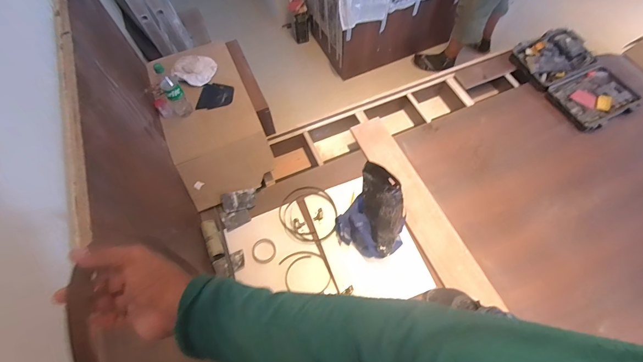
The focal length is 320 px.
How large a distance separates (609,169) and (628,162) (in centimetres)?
8.9

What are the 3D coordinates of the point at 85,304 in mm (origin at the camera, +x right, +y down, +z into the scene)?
(-262, 137, 354)

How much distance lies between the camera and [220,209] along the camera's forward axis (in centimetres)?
124.6

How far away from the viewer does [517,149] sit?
4.564ft

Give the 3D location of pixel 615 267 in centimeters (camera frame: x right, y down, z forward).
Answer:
(110.2, 32.3, 119.5)

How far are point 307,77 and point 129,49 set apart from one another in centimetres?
109.3

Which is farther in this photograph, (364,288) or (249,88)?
(249,88)

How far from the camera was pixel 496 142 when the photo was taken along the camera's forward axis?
4.623 ft

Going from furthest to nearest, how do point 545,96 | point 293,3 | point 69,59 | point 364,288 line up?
point 293,3 > point 545,96 > point 364,288 > point 69,59

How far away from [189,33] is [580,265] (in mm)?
2368

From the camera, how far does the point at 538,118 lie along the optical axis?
4.601 feet

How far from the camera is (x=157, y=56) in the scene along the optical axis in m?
1.740

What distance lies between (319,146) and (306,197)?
0.368 metres

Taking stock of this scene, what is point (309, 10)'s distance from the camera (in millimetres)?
1974

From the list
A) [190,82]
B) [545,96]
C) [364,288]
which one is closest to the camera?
[364,288]

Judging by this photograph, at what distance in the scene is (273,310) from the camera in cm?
27.6

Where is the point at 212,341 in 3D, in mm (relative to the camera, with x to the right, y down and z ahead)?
(-103, 153, 303)

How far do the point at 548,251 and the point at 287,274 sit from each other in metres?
1.045

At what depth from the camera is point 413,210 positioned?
48.77 inches

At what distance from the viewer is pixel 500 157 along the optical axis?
54.97 inches

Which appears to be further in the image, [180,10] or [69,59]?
[180,10]

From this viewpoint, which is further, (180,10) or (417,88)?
(180,10)

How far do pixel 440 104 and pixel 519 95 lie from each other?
34.3 cm
